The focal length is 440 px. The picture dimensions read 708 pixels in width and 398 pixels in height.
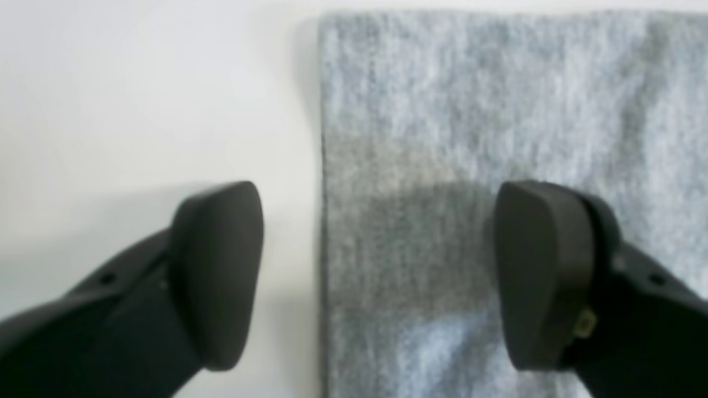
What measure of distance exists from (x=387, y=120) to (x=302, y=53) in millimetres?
32

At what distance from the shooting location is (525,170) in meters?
0.114

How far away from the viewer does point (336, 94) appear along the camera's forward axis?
122 mm

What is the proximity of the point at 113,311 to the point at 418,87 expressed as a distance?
88mm

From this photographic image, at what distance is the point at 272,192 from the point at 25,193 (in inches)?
2.80

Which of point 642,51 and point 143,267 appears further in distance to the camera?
point 642,51

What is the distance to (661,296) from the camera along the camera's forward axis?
0.062 m

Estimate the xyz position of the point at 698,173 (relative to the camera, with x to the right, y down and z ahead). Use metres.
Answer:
(0.092, -0.007, 0.110)

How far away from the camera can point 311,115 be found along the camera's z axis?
12.5cm

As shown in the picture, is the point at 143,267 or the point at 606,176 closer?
the point at 143,267

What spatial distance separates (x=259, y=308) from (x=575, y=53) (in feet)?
0.358

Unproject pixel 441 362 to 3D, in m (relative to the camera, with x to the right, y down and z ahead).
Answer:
(0.023, 0.042, 0.109)

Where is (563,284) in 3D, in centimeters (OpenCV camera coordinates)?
(3.4, 1.4, 6.9)

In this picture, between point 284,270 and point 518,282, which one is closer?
point 518,282

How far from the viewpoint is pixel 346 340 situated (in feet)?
0.363

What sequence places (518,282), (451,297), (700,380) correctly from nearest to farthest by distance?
(700,380)
(518,282)
(451,297)

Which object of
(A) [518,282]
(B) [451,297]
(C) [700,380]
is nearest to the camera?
(C) [700,380]

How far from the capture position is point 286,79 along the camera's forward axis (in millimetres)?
128

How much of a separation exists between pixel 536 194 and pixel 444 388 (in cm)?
5.8

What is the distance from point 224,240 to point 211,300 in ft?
0.040

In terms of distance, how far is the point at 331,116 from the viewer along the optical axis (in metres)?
0.122

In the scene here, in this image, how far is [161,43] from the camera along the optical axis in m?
0.135

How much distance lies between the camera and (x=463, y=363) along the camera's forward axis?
0.355 feet
